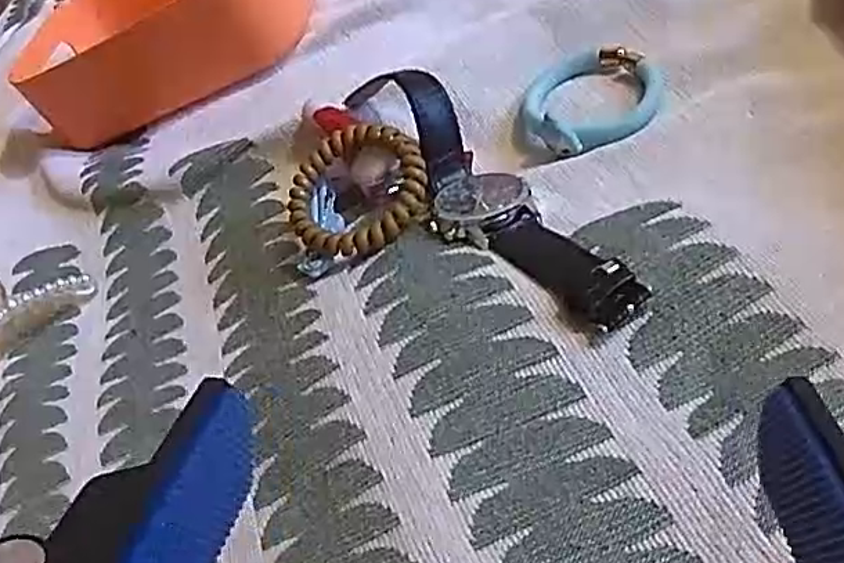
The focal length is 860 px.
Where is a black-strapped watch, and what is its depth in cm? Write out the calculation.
Location: (489, 210)
Edge pixels: (455, 242), (520, 177)
Apparent size = √((520 - 455)² + (242 - 177)²) = 92 px
Actual size ≈ 3.5 cm
Distance = focal length · actual size / apparent size = 860 · 3.5 / 92 = 32.7 cm
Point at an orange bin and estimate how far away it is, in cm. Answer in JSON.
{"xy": [212, 4], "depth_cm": 43.7}
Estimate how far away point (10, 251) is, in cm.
43.7
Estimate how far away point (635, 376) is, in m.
0.243
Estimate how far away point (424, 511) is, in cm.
22.2
